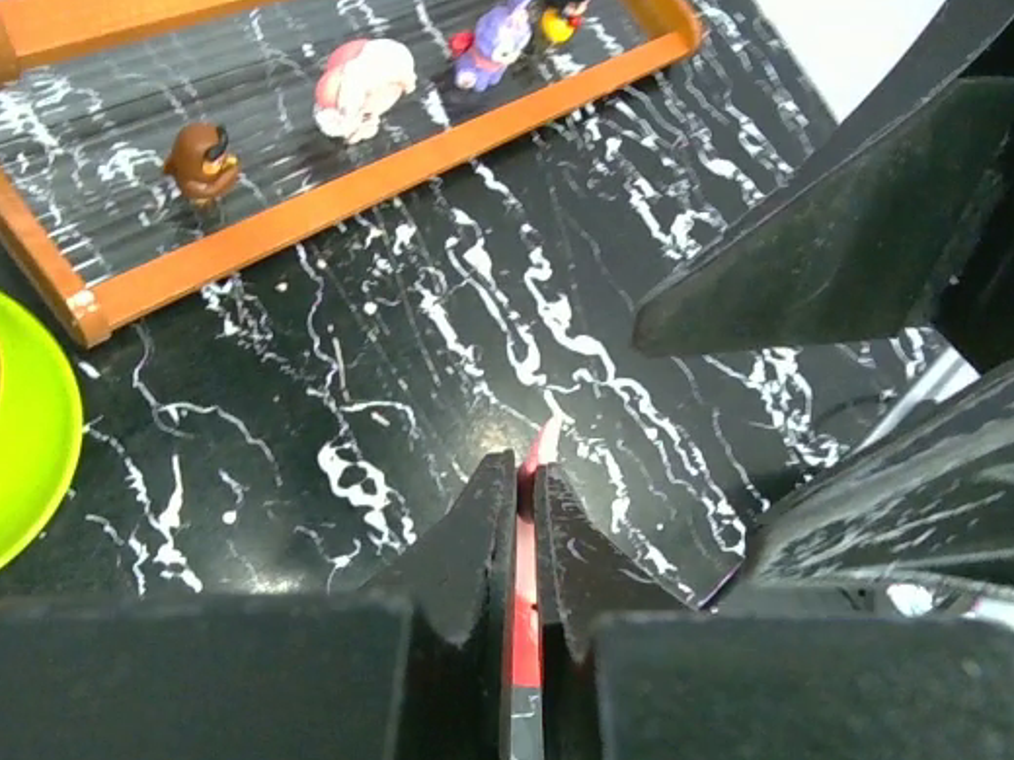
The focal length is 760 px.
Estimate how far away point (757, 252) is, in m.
0.151
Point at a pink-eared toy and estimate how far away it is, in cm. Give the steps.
Position in the image: (484, 51)
Opposite edges: (489, 9), (525, 45)
Size in pixels = √((525 − 489)² + (45 − 9)²) = 51 px
Physical size ≈ 2.9 cm
Depth = focal length × physical size / size in pixels = 760 × 2.9 / 51 = 43.2 cm
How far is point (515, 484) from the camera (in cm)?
13.1
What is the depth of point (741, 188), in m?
0.610
